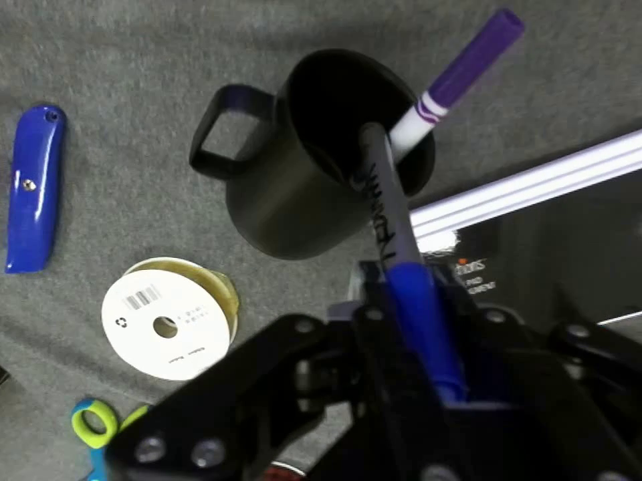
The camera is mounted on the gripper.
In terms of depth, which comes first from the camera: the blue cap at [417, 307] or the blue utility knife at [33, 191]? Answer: The blue cap
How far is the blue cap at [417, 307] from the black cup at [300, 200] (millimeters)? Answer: 90 mm
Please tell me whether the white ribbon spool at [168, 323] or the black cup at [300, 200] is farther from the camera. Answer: The white ribbon spool
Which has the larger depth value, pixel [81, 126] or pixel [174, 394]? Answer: Pixel [81, 126]
